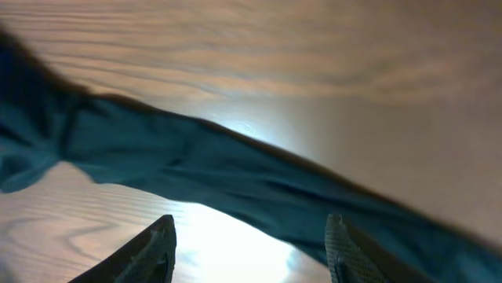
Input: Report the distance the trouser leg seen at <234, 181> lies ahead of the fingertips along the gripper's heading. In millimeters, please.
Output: 185
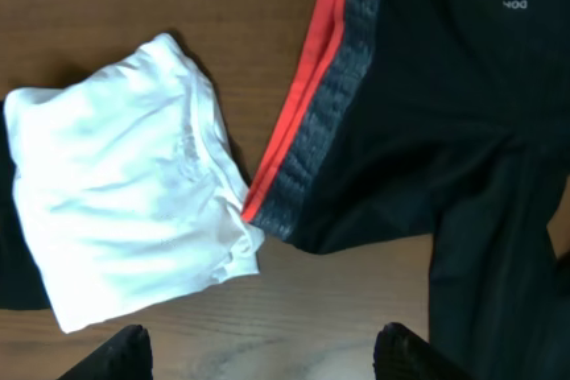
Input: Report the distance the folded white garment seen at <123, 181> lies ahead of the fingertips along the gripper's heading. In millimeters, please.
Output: 268
